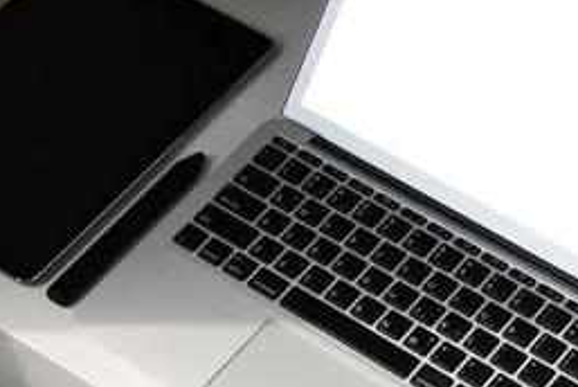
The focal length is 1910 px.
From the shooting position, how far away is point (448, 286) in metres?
1.09

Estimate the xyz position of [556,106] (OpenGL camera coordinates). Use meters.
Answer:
(0.15, 0.05, -1.09)

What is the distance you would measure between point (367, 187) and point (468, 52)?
0.33 ft

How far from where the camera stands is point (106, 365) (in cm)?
108

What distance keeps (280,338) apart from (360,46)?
0.61ft

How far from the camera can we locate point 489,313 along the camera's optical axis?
1071mm

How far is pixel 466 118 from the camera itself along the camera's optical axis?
1.11 meters

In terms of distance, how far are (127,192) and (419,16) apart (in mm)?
205

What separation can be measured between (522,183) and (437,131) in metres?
0.06

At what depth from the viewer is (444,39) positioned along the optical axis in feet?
3.66

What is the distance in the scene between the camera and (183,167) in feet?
3.80

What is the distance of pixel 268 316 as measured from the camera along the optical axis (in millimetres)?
1090

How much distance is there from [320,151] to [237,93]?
8 centimetres

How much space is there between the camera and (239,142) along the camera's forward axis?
3.86ft

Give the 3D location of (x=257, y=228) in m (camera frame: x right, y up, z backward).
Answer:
(-0.02, -0.02, -1.12)

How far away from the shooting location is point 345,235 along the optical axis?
112 cm

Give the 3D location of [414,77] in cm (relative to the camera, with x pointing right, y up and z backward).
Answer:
(7, 7, -113)

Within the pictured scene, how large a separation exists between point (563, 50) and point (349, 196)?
0.16 m
